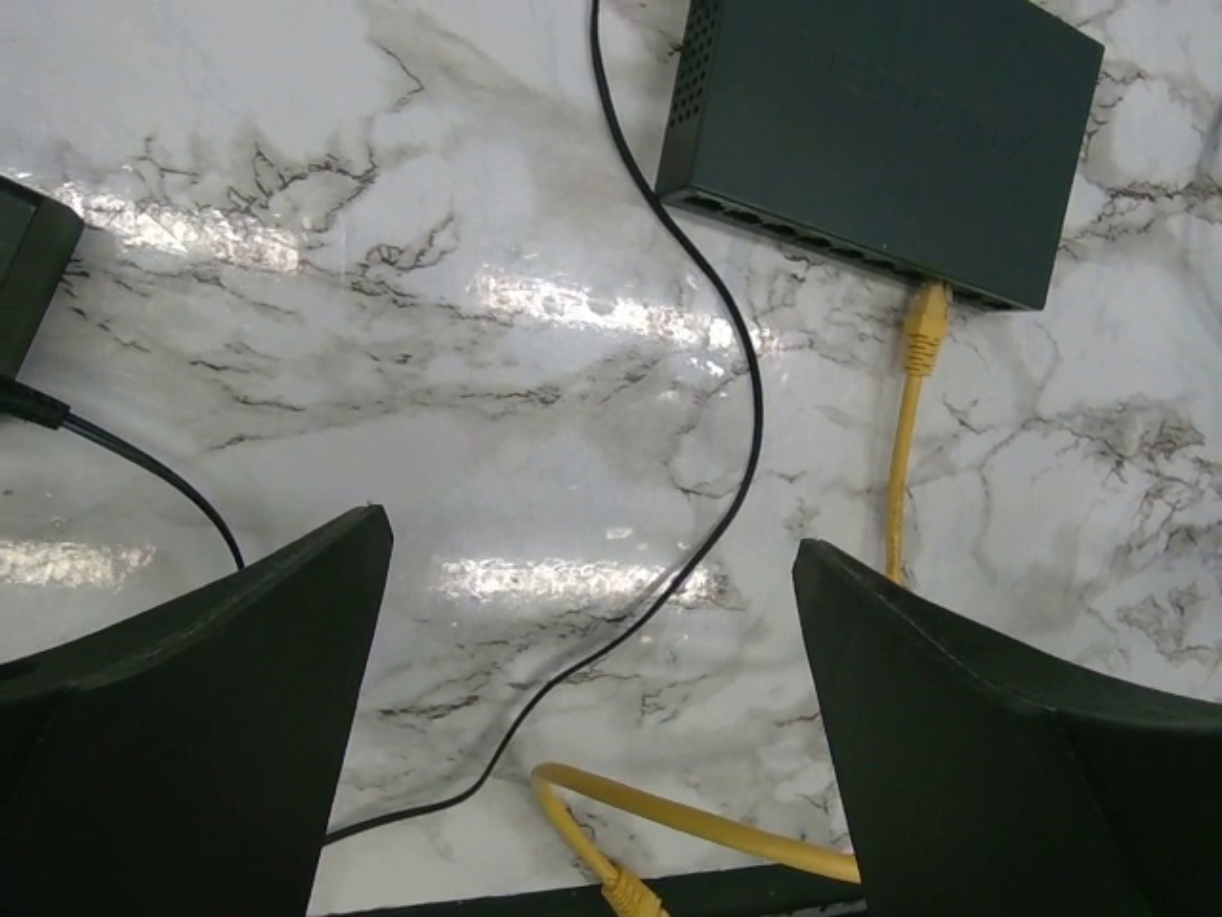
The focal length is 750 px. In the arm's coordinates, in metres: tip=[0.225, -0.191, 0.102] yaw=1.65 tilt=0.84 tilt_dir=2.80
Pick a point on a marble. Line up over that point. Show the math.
Marble: at (375, 276)
Spot straight below the gripper: (474, 496)
Gap right in the image ~ -0.027 m
Gap up in the image ~ 0.064 m
Image right, in the arm's axes = (cos(yaw), sin(yaw)) = (cos(1.65), sin(1.65)) = (-0.079, 0.997)
Image up, in the arm's axes = (-sin(yaw), cos(yaw)) = (-0.997, -0.079)
Move = gap right * image right + gap up * image up = -0.027 * (-0.079, 0.997) + 0.064 * (-0.997, -0.079) = (-0.062, -0.032) m
New position = tip + move = (0.225, -0.191) + (-0.062, -0.032) = (0.163, -0.223) m
Distance to move = sqrt((-0.062)**2 + (-0.032)**2) = 0.070 m
Lined up to begin with (within 0.02 m)? 0.070 >= 0.02, so no
